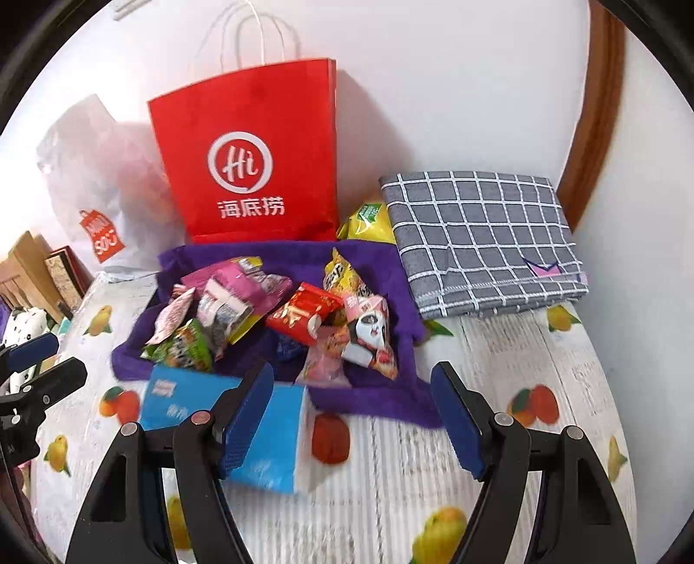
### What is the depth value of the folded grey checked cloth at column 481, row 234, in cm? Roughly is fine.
It's roughly 35 cm from the lens.

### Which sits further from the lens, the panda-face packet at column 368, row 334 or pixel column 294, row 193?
Looks like pixel column 294, row 193.

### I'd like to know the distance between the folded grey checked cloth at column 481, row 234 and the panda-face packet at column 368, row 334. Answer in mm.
Just about 242 mm.

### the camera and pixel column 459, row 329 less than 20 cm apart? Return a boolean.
false

